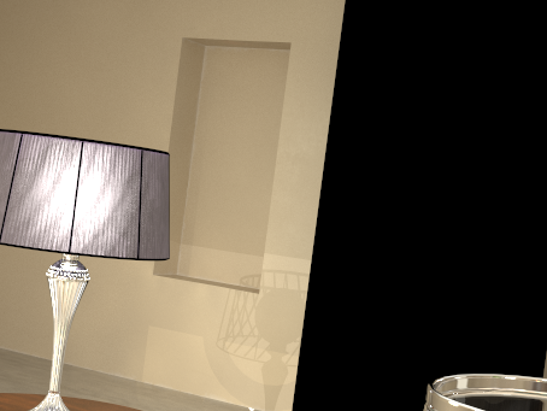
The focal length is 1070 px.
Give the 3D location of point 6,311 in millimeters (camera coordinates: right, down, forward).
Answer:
(-1629, 649, 6527)

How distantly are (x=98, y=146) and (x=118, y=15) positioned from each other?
4.02 meters

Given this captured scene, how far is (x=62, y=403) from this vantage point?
2.55m

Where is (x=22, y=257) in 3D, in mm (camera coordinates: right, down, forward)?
(-1522, 316, 6489)

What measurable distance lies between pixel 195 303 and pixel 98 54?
1596 millimetres

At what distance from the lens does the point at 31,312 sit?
6.43 m

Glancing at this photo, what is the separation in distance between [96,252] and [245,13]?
3642 mm

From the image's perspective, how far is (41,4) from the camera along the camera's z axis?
652cm

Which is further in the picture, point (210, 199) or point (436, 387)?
point (210, 199)

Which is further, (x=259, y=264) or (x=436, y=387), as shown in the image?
(x=259, y=264)

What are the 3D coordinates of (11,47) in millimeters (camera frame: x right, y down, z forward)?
(-1608, -967, 6627)

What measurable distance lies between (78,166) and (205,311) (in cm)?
353

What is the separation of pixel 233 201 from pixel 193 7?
1098 millimetres

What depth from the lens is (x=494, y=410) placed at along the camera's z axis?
0.84 m

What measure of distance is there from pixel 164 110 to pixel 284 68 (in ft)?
2.36

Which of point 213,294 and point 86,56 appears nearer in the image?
point 213,294

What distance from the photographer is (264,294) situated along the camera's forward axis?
5636mm

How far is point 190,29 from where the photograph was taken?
5970 mm

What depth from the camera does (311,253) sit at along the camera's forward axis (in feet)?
18.1

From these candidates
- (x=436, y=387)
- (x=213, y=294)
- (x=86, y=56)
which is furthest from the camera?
(x=86, y=56)

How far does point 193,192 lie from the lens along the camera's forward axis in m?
6.18

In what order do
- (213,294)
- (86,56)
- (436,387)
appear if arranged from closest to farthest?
1. (436,387)
2. (213,294)
3. (86,56)

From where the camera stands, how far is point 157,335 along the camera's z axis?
5963mm
